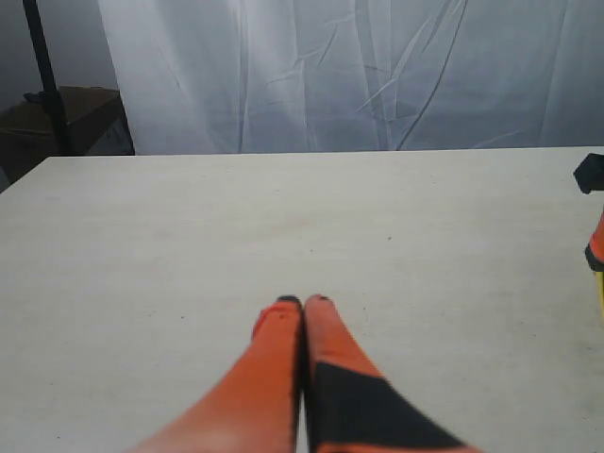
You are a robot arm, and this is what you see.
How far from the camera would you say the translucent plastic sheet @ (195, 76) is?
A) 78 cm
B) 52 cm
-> A)
